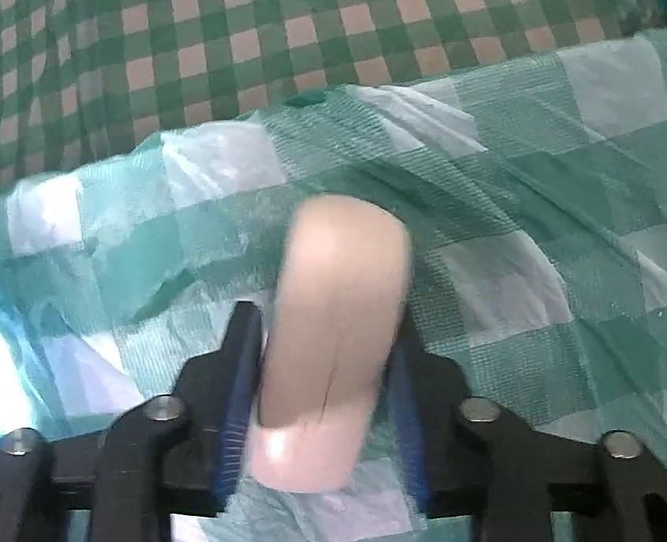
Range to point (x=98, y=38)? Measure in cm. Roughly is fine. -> 46
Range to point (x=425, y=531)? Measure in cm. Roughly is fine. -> 14
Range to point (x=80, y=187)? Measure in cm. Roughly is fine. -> 14
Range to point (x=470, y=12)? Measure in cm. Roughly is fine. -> 44
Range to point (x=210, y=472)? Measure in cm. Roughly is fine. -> 7
